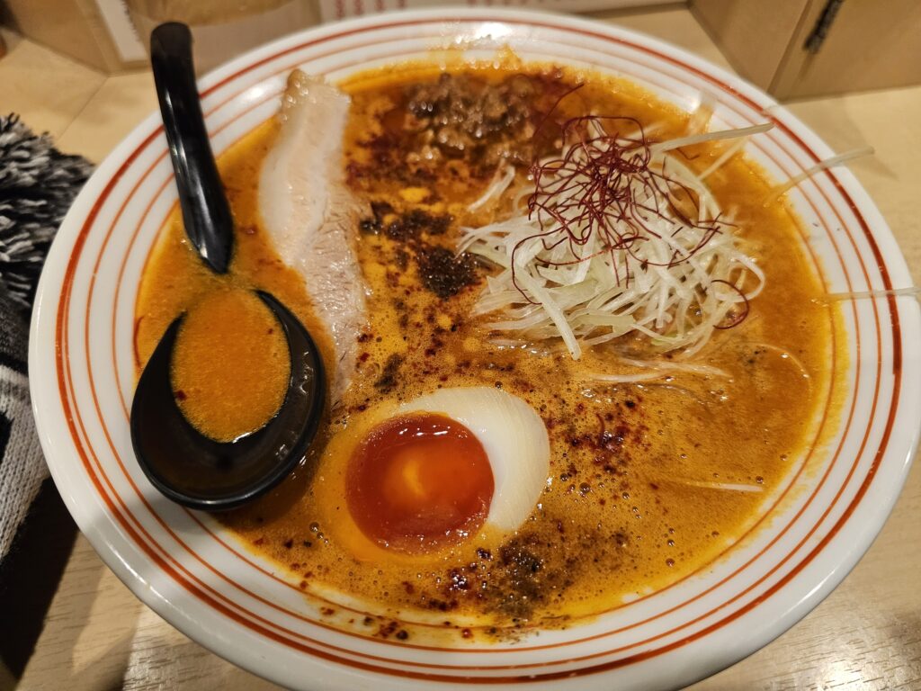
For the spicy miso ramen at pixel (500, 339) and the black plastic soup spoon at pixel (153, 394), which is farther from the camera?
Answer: the spicy miso ramen
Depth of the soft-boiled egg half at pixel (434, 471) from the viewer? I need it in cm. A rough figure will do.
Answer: ~18 centimeters
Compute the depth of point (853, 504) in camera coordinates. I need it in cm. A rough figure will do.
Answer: ~17 centimeters
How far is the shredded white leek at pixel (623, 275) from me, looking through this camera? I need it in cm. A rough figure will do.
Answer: ~21 centimeters
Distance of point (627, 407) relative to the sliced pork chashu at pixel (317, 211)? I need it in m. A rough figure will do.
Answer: ~0.10 meters
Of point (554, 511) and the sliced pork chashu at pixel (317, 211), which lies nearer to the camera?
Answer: point (554, 511)
